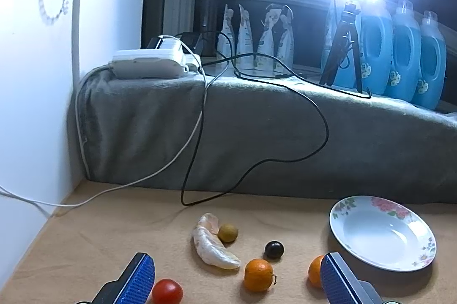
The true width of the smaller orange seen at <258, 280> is 31mm.
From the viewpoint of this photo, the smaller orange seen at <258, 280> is 262mm away.
